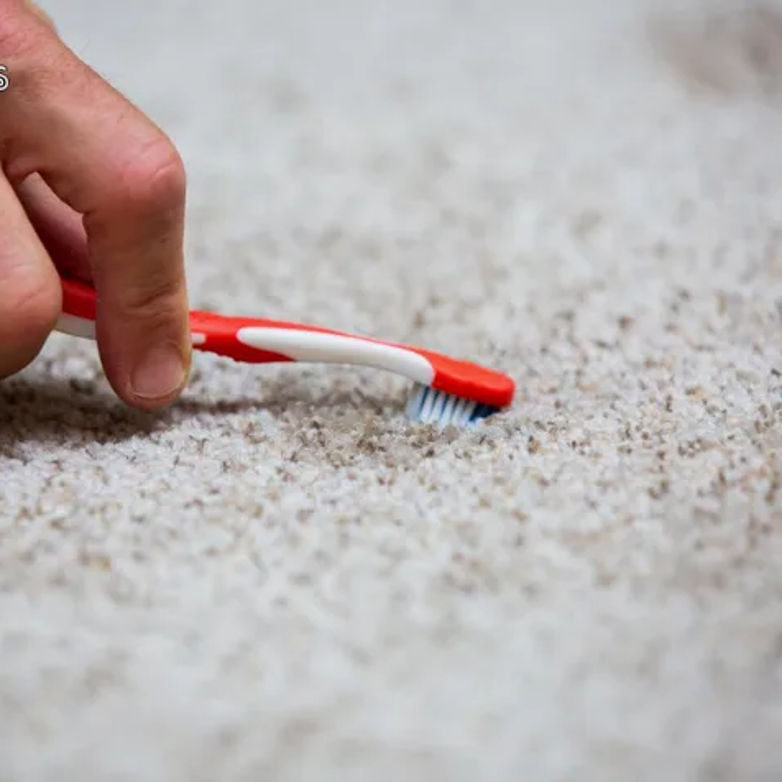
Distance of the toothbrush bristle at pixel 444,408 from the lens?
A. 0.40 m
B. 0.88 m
A.
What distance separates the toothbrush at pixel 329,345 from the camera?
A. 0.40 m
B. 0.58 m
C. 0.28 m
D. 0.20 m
A.
